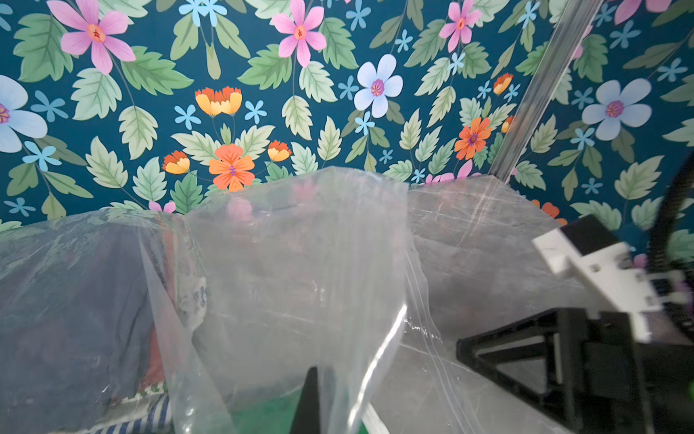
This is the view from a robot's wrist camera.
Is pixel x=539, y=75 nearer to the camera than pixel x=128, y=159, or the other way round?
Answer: pixel x=128, y=159
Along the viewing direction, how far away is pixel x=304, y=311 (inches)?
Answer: 13.2
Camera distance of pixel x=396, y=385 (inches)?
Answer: 11.2
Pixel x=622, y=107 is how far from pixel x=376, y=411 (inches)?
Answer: 22.8
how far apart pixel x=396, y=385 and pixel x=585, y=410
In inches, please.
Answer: 6.3
